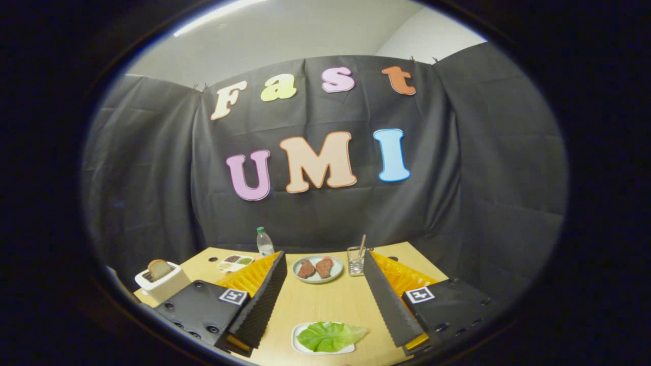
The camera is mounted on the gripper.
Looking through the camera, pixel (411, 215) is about 78.2 centimeters away.
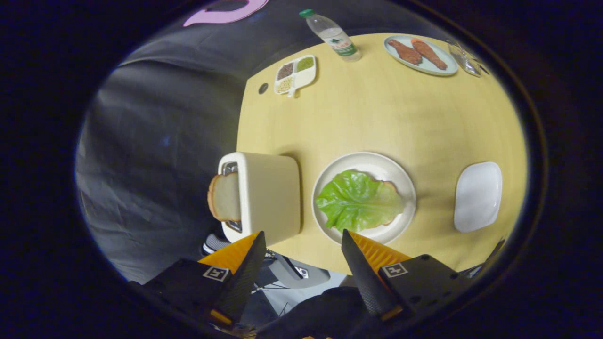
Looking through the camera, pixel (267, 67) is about 49.9 centimeters away.
